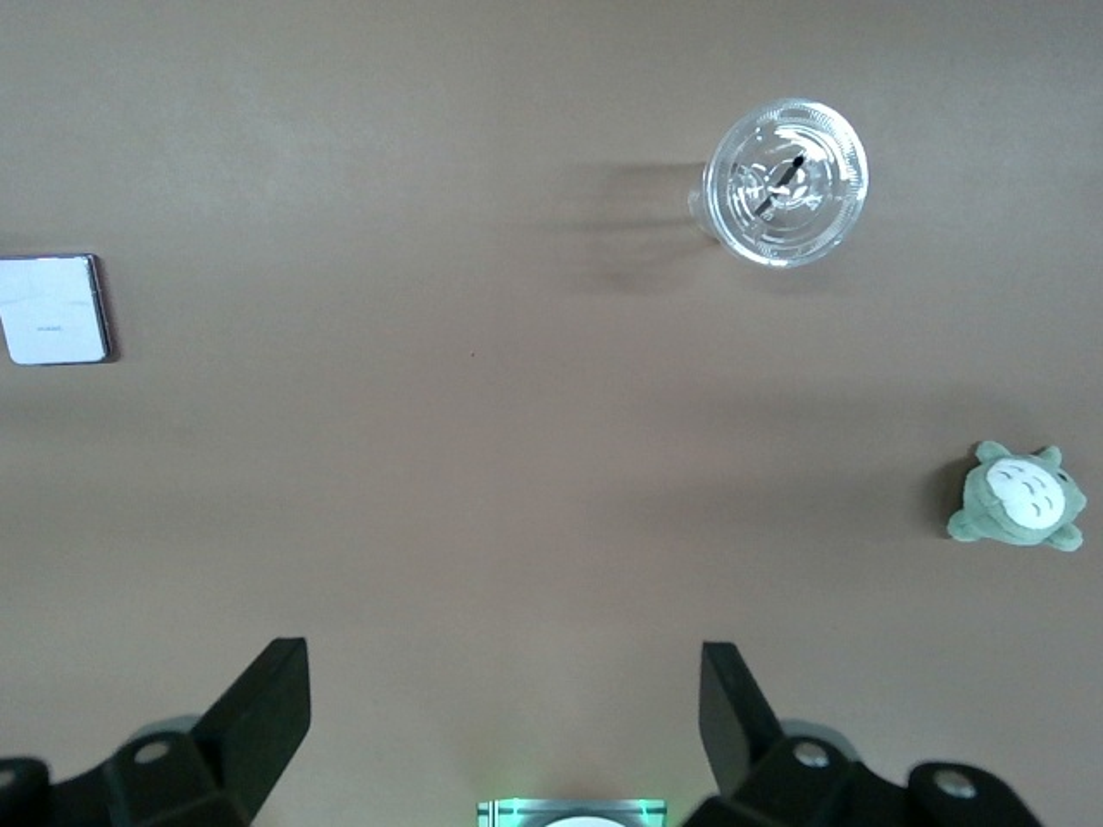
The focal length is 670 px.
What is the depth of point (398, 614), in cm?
63.0
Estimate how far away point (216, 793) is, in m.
0.099
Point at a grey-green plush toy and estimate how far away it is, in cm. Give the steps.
Pixel: (1024, 500)
Endpoints: (1014, 543), (1023, 454)
Apparent span = √((1023 - 1014)² + (543 - 454)²) = 89 px
True span ≈ 7.7 cm
Depth = focal length · true span / apparent span = 670 · 7.7 / 89 = 58.0 cm
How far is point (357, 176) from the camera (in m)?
0.530
